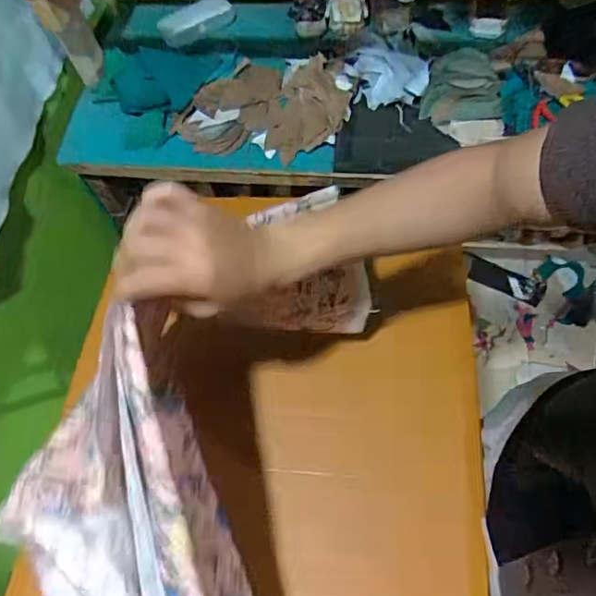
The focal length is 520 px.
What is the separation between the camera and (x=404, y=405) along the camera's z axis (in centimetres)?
60.5

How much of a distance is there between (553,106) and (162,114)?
26.73 inches

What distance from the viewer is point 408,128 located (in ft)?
2.90

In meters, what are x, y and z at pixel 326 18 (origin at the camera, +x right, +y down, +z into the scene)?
(0.055, -0.535, 0.981)

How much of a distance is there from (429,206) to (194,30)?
84.4 centimetres

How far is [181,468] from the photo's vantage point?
530 mm

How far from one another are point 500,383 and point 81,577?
107.6 centimetres

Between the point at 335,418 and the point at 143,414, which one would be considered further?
the point at 335,418

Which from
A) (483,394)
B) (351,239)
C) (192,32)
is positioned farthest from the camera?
(483,394)

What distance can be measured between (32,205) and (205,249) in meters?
0.80

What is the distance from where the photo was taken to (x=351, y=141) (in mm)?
890

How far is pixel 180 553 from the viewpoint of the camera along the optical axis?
33.8cm

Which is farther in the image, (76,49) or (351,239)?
(76,49)

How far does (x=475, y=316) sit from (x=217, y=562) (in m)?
1.01

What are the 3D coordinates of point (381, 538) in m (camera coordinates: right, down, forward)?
(0.087, 0.251, 0.542)

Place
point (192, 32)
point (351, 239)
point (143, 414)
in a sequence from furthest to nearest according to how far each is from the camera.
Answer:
1. point (192, 32)
2. point (351, 239)
3. point (143, 414)

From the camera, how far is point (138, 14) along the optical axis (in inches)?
44.41

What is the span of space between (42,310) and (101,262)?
158 millimetres

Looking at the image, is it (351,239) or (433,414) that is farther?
(433,414)

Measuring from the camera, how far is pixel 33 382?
1040 mm

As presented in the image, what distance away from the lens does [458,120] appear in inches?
33.93

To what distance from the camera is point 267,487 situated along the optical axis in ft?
1.88

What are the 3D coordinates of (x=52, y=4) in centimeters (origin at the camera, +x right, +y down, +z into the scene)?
(-37.9, -45.4, 80.3)
